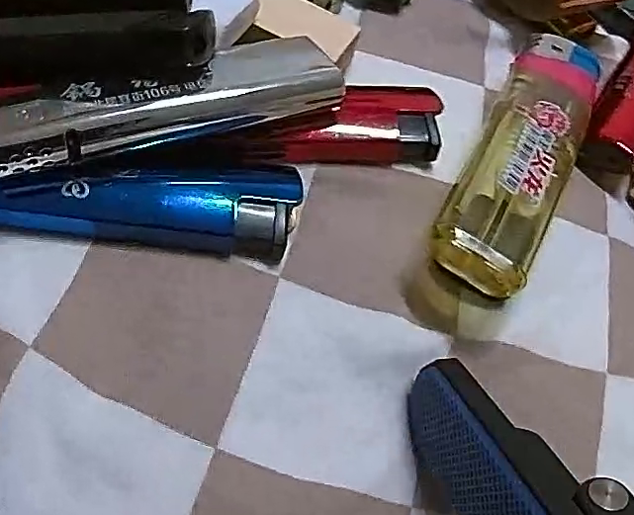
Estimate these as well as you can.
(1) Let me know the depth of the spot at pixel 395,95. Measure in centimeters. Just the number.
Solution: 14.5
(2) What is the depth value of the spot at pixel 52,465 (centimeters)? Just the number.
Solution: 9.4
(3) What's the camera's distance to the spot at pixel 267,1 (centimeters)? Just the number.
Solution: 14.9
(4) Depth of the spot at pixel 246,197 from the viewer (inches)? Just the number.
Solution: 4.8
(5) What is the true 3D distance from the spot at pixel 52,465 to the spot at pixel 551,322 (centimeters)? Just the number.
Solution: 10.6
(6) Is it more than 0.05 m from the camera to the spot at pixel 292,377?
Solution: Yep.
